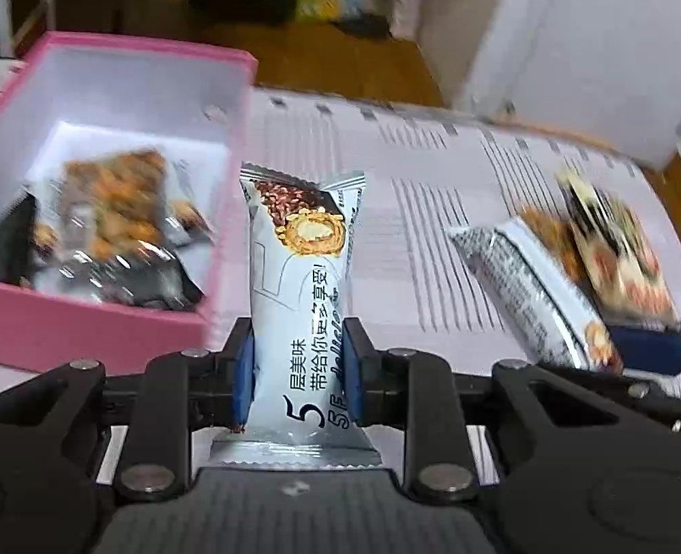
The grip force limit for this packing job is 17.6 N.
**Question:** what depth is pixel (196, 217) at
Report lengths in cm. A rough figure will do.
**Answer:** Pixel (196, 217) has a depth from the camera of 41cm.

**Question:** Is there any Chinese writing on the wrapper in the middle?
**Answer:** Yes, there are Chinese characters printed on it.

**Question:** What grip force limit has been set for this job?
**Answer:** The grip force limit is 17.6 N.

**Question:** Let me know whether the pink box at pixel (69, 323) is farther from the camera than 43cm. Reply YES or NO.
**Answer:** NO

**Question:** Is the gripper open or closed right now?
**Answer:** Closed around a snack bar

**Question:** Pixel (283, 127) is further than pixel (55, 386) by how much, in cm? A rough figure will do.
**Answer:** Relative to pixel (55, 386), pixel (283, 127) is further back by 46cm.

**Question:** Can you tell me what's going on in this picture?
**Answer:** A black gripper holds a wrapped snack bar over a table with a patterned cloth, with an open box of snacks on the left and more packaged snacks on the right.

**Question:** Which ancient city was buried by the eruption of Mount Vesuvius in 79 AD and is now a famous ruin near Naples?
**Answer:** It was Pompeii.

